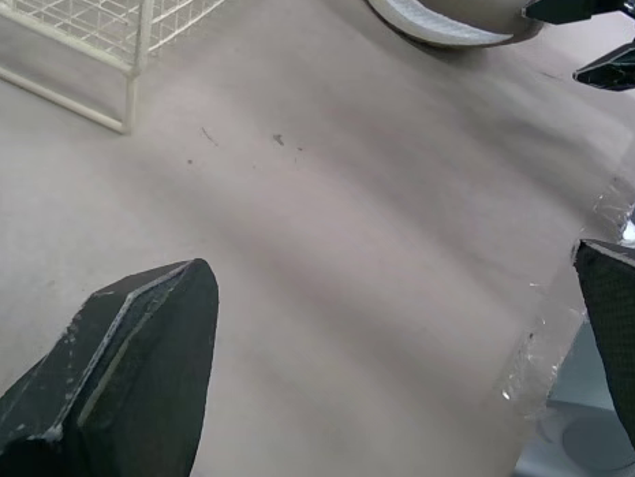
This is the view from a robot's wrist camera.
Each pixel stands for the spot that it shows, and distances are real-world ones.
**The spot at (94,112) to the spot at (378,37), how far?**
about 0.218 meters

**Pick the farther one: the spot at (378,37) or the spot at (94,112).**
the spot at (378,37)

**Please tell me the depth of the spot at (186,152) as seen from the camera.**
about 0.240 meters

**Judging by depth only, is the spot at (243,52) nearer to the viewer than the spot at (165,309)? Return a boolean.**
false

**Tell me how far into the scene the spot at (312,32) sits, measured from the camera.**
about 0.350 meters

**Can you tell how far the spot at (583,0) is from the camera?**
about 0.346 meters

